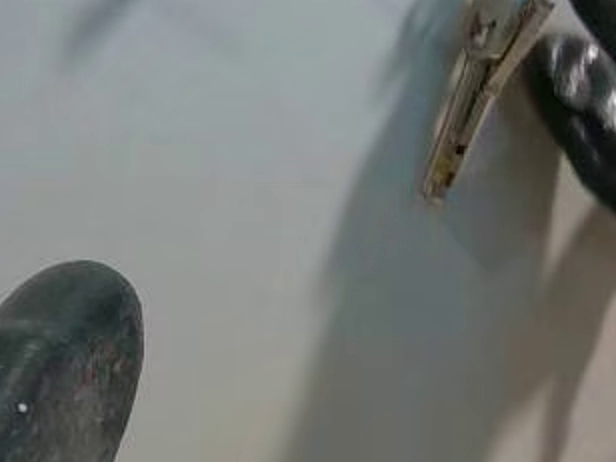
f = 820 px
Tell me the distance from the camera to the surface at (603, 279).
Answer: 20.2 cm
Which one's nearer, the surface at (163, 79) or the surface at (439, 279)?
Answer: the surface at (163, 79)
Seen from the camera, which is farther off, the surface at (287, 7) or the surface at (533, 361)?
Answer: the surface at (533, 361)
